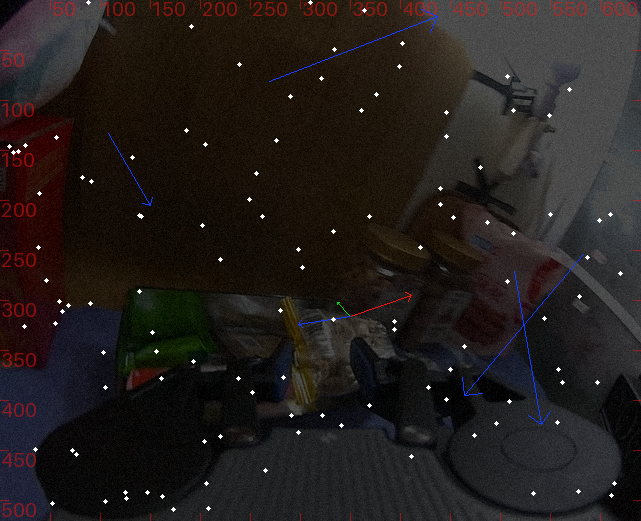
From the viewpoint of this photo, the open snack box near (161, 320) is 226 mm away.
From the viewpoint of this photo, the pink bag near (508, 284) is 425 mm away.
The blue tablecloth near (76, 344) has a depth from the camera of 201 mm.
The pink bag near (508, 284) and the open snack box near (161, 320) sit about 480 mm from each other.
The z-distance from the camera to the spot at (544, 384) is 531 mm.
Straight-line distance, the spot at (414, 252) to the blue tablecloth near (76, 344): 382 mm.
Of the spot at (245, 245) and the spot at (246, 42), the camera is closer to the spot at (246, 42).
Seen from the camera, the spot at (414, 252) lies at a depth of 347 mm.
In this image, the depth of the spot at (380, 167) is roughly 346 mm.
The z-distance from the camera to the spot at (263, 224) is 335 mm.
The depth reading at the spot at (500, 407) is 63 mm.
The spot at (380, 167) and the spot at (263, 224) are 157 mm apart.
